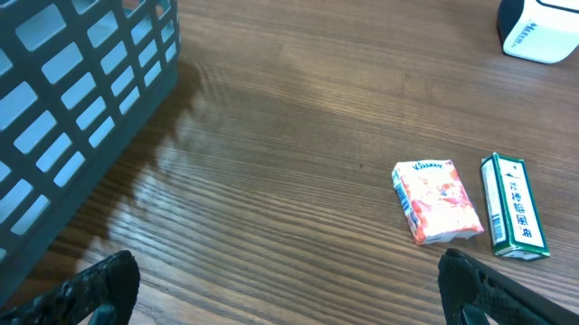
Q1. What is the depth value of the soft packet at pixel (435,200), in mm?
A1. Somewhere near 246mm.

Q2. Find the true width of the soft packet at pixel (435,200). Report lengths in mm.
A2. It measures about 55mm.

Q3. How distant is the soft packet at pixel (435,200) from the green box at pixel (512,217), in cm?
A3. I'd say 6.9cm.

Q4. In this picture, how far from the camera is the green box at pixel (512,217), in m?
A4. It's about 0.247m away.

